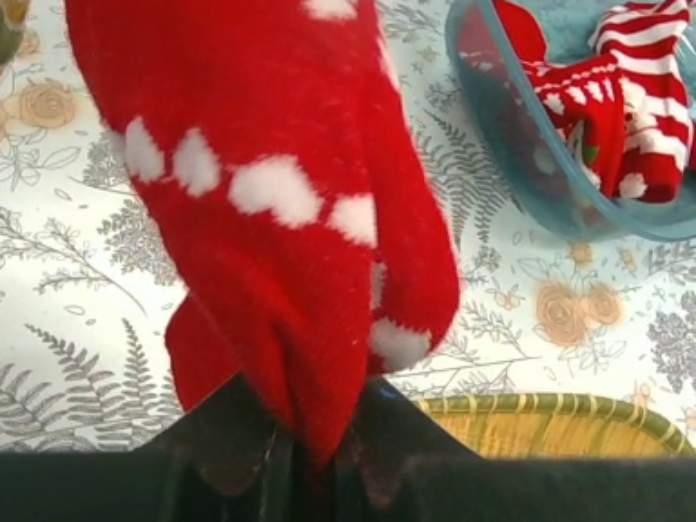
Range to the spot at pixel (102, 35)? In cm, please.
9.5 centimetres
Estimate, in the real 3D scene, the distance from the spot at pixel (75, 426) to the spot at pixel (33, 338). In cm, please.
4.4 centimetres
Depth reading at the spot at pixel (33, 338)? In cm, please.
31.5 centimetres
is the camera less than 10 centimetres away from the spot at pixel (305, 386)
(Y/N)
Y
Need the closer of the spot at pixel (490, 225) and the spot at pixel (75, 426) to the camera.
The spot at pixel (75, 426)
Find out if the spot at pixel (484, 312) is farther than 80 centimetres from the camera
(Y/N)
N
